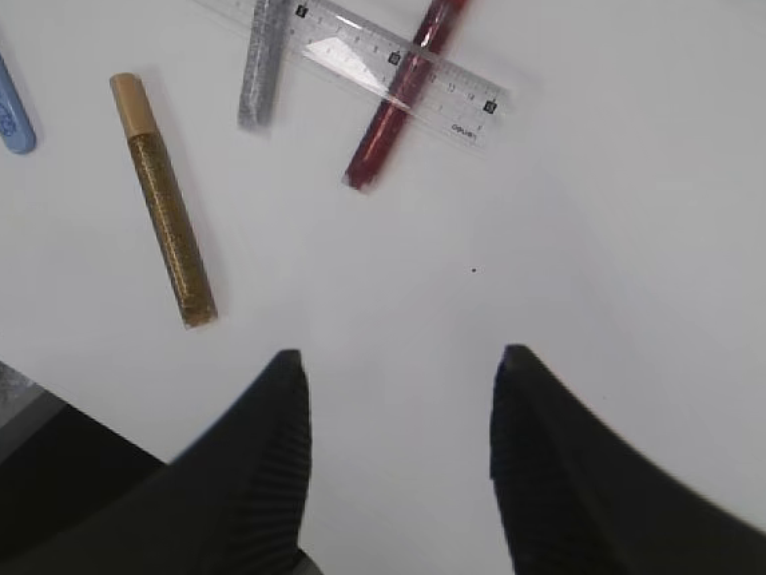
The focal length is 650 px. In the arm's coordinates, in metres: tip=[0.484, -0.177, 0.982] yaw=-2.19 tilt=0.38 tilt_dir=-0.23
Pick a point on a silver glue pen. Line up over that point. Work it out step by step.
Silver glue pen: pixel (268, 43)
Spot straight below the gripper: (451, 252)
Offset right in the picture ~ -0.087 m
Offset up in the picture ~ 0.100 m
Picture right, in the arm's axes = (cos(yaw), sin(yaw)) = (cos(-2.19), sin(-2.19)) = (-0.580, -0.814)
Picture up, in the arm's axes = (-sin(yaw), cos(yaw)) = (0.814, -0.580)
Move = offset right * picture right + offset up * picture up = -0.087 * (-0.580, -0.814) + 0.100 * (0.814, -0.580) = (0.132, 0.013) m
Goal = tip + move = (0.484, -0.177) + (0.132, 0.013) = (0.616, -0.164) m
Length of the move = sqrt(0.132**2 + 0.013**2) = 0.133 m
Lined up already (within 0.02 m)? 0.133 >= 0.02, so no
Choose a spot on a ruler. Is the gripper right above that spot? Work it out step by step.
Ruler: pixel (460, 103)
Spot straight below the gripper: (451, 252)
Offset right in the picture ~ 0.004 m
Offset up in the picture ~ 0.070 m
Picture right, in the arm's axes = (cos(yaw), sin(yaw)) = (cos(-2.19), sin(-2.19)) = (-0.580, -0.814)
Picture up, in the arm's axes = (-sin(yaw), cos(yaw)) = (0.814, -0.580)
Move = offset right * picture right + offset up * picture up = 0.004 * (-0.580, -0.814) + 0.070 * (0.814, -0.580) = (0.055, -0.044) m
Goal = tip + move = (0.484, -0.177) + (0.055, -0.044) = (0.539, -0.221) m
Length of the move = sqrt(0.055**2 + (-0.044)**2) = 0.070 m
Lined up (within 0.02 m)? 0.070 >= 0.02, so no
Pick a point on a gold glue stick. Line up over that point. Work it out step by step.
Gold glue stick: pixel (154, 170)
Spot straight below the gripper: (451, 252)
Offset right in the picture ~ -0.145 m
Offset up in the picture ~ 0.040 m
Picture right, in the arm's axes = (cos(yaw), sin(yaw)) = (cos(-2.19), sin(-2.19)) = (-0.580, -0.814)
Picture up, in the arm's axes = (-sin(yaw), cos(yaw)) = (0.814, -0.580)
Move = offset right * picture right + offset up * picture up = -0.145 * (-0.580, -0.814) + 0.040 * (0.814, -0.580) = (0.117, 0.095) m
Goal = tip + move = (0.484, -0.177) + (0.117, 0.095) = (0.601, -0.082) m
Length of the move = sqrt(0.117**2 + 0.095**2) = 0.151 m
Lined up already (within 0.02 m)? 0.151 >= 0.02, so no
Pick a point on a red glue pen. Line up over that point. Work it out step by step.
Red glue pen: pixel (374, 150)
Spot straight below the gripper: (451, 252)
Offset right in the picture ~ -0.036 m
Offset up in the picture ~ 0.049 m
Picture right, in the arm's axes = (cos(yaw), sin(yaw)) = (cos(-2.19), sin(-2.19)) = (-0.580, -0.814)
Picture up, in the arm's axes = (-sin(yaw), cos(yaw)) = (0.814, -0.580)
Move = offset right * picture right + offset up * picture up = -0.036 * (-0.580, -0.814) + 0.049 * (0.814, -0.580) = (0.061, 0.001) m
Goal = tip + move = (0.484, -0.177) + (0.061, 0.001) = (0.545, -0.176) m
Length of the move = sqrt(0.061**2 + 0.001**2) = 0.061 m
Lined up already (within 0.02 m)? 0.061 >= 0.02, so no
